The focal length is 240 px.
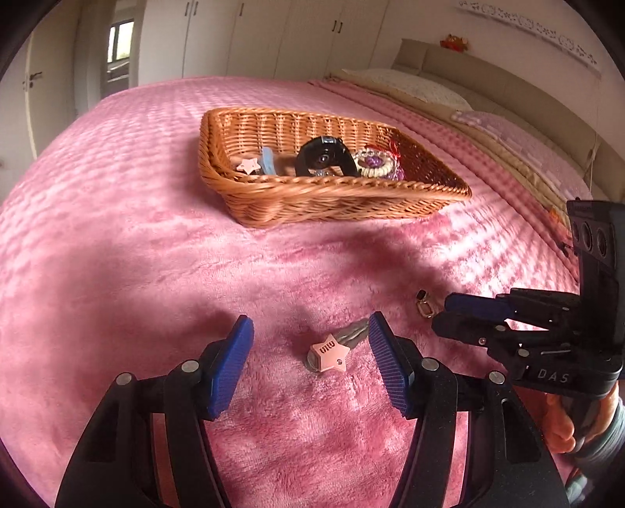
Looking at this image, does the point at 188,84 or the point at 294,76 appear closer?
the point at 188,84

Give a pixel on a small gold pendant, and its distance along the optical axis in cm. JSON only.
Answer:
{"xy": [423, 303], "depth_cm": 17.6}

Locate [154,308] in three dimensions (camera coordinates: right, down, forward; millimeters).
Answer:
(-97, 31, 123)

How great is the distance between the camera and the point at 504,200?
1.639ft

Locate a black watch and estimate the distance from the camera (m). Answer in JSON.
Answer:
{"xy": [324, 156], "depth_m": 0.230}

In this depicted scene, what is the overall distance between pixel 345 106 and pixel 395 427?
872mm

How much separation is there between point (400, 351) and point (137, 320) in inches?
5.65

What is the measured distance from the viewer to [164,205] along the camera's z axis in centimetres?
18.5

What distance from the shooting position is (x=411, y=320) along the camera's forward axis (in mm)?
162

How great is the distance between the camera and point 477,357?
0.15 meters

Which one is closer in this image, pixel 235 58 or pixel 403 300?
pixel 403 300

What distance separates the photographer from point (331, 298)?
0.16 meters

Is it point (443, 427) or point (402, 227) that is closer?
point (443, 427)

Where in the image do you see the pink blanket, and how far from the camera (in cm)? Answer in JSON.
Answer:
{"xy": [136, 273], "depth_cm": 13.4}

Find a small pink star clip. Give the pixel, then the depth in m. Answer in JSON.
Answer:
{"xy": [248, 166], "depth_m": 0.220}

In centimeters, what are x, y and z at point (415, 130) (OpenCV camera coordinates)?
(36.9, -45.8, 71.4)

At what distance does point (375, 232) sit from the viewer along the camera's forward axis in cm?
22.6

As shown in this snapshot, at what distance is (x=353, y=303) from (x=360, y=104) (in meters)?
0.99

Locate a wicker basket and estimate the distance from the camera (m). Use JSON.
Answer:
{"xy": [331, 187], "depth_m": 0.151}

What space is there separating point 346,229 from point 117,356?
207 millimetres

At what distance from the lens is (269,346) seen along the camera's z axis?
128mm

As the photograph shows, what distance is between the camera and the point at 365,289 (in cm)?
17.3
